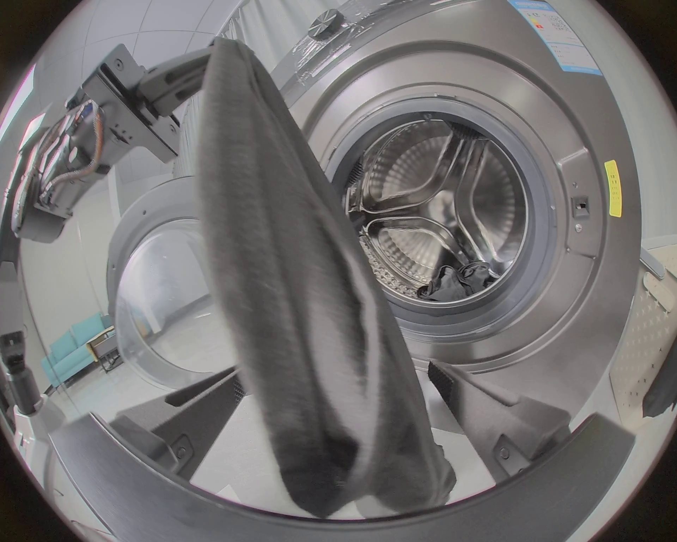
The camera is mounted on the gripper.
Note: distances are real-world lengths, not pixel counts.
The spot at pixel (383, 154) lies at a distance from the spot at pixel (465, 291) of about 434 millimetres.
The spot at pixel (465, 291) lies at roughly 303 millimetres from the camera.
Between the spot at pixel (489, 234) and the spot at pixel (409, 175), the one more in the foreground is the spot at pixel (489, 234).
